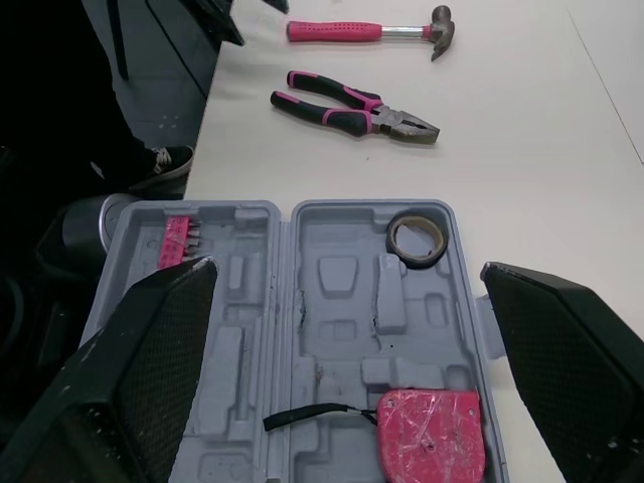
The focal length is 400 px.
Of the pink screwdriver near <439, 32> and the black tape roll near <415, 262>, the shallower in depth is the black tape roll.
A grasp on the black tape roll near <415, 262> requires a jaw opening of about 4.4 centimeters.
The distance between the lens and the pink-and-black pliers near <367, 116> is 34.7 centimeters.
